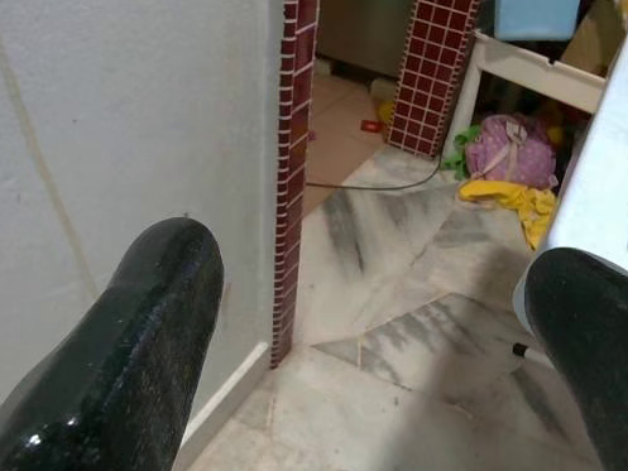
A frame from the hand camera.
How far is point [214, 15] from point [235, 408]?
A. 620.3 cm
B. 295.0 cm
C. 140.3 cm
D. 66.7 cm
D
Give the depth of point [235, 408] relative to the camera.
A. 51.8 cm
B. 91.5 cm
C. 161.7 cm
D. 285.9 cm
B
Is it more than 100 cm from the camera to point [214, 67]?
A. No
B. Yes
A
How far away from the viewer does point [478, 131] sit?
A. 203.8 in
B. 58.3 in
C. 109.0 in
B
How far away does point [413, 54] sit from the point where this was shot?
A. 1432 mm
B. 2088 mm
A
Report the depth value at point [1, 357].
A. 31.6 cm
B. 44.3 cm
B
